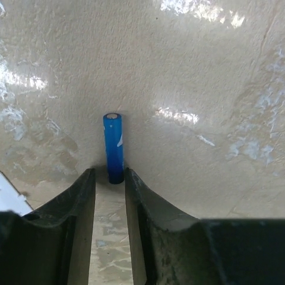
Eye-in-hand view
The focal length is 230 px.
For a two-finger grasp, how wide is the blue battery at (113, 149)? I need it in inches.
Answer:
0.4 inches
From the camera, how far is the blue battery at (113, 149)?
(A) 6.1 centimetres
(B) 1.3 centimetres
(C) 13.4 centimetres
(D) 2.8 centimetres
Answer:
(C) 13.4 centimetres
